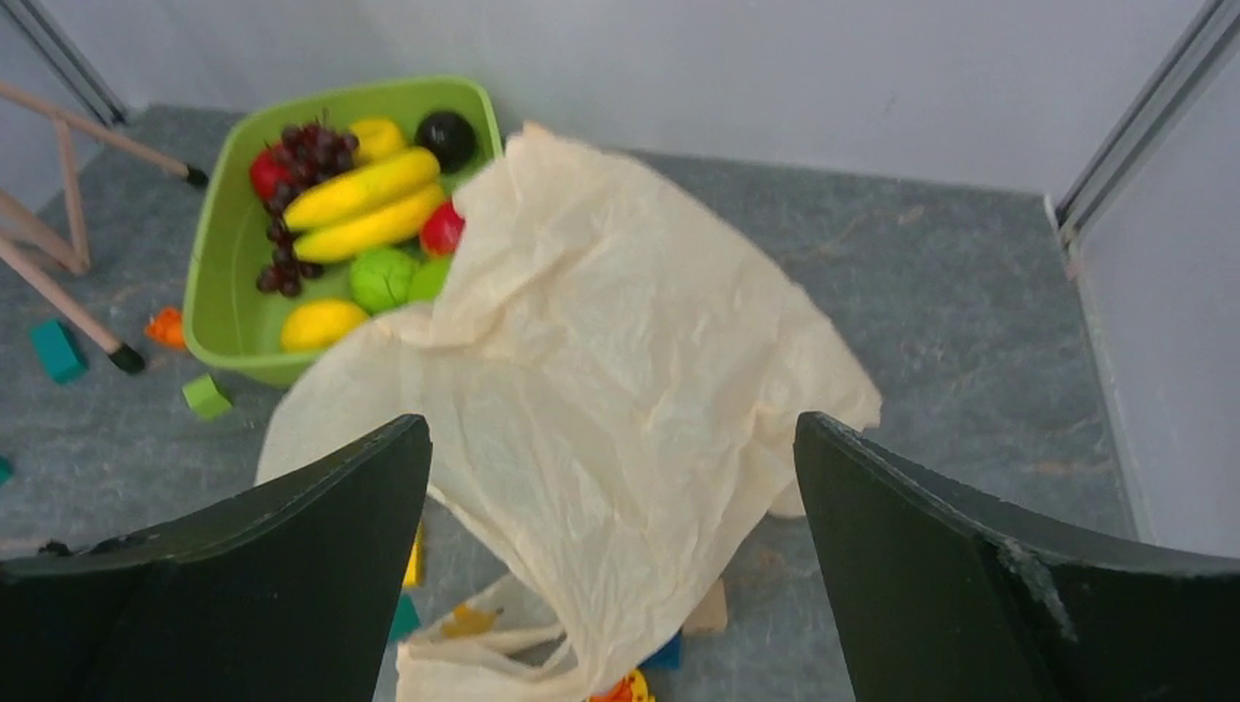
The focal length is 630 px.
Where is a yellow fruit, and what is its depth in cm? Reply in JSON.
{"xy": [347, 196], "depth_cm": 55.8}
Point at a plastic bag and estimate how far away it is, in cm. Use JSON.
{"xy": [613, 361], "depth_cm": 35.3}
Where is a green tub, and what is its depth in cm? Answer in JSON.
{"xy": [234, 315], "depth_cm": 57.6}
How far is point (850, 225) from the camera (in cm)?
64.4
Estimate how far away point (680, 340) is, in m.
0.34
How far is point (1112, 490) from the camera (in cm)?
47.9
